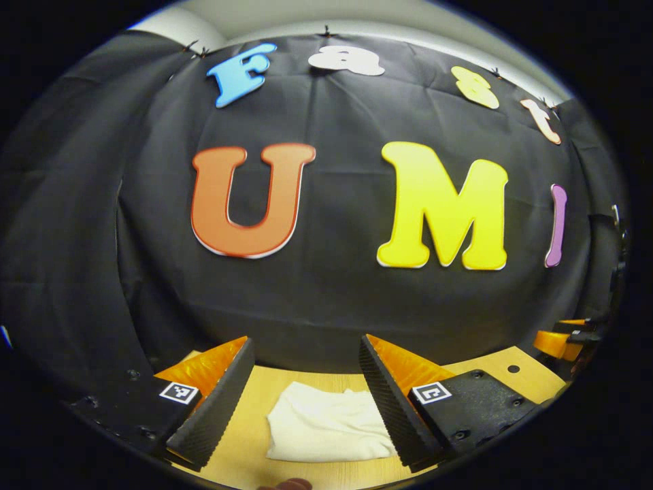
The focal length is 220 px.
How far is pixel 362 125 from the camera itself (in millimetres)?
439

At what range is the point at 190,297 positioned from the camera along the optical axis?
1.470 ft

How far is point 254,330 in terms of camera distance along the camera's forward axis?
0.457 m

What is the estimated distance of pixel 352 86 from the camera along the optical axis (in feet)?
1.417

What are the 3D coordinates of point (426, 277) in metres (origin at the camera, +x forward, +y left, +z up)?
(0.447, -0.226, -0.081)

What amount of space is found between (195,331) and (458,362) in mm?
779

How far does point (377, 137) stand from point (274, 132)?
0.788 feet

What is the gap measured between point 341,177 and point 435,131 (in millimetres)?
297

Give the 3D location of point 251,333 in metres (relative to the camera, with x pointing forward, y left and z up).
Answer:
(0.457, 0.177, -0.241)

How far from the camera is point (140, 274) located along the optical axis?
16.77 inches

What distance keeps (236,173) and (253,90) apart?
301mm

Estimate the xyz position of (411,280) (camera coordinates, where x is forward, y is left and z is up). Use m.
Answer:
(0.449, -0.189, -0.088)

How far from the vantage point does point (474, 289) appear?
1.465 ft

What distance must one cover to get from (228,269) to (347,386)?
17.12 inches

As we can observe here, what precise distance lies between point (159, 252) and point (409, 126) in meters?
0.712

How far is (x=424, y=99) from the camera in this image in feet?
1.405

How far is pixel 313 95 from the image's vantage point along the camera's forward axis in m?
0.435

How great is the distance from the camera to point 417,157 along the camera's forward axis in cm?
42.7
